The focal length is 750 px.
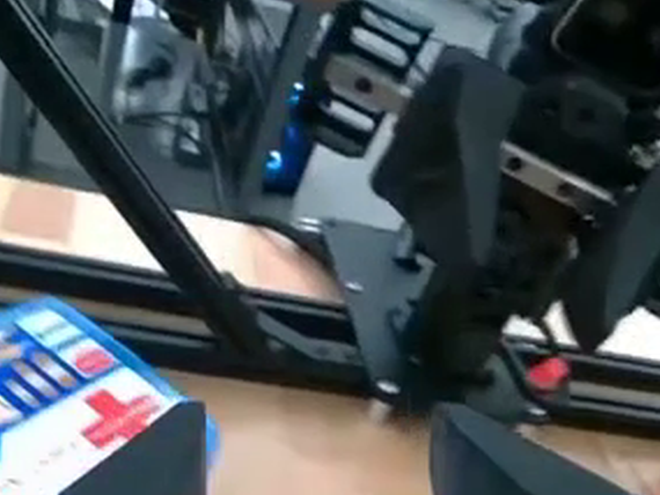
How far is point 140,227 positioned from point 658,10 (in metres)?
0.256

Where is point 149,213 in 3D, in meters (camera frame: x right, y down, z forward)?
(-0.096, -0.017, 0.393)

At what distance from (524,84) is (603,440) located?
345 mm

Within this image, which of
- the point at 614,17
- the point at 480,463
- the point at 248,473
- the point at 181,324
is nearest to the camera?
the point at 480,463

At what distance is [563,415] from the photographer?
0.530 m

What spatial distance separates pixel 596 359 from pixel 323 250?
0.733ft

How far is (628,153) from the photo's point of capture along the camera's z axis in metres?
0.289

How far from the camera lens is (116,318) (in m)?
0.444

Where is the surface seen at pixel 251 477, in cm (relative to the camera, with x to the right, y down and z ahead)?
(-4.3, 12.4, 39.3)

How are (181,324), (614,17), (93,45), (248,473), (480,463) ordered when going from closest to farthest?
1. (480,463)
2. (614,17)
3. (248,473)
4. (181,324)
5. (93,45)

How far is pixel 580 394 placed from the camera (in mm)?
547

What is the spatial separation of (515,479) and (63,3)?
124.61 inches

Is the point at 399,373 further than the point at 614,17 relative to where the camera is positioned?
Yes

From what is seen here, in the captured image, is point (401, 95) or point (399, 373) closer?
point (401, 95)

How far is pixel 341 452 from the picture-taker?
1.429 feet

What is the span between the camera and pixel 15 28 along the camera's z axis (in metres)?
0.332

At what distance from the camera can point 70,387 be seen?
34.1 cm

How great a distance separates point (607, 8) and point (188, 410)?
0.232 metres

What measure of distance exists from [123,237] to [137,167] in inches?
6.49

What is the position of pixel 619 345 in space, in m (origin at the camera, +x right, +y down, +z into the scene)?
(0.243, 0.085, 0.655)

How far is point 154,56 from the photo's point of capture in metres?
2.880

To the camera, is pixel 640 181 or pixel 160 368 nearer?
pixel 640 181

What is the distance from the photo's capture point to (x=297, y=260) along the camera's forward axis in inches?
23.45
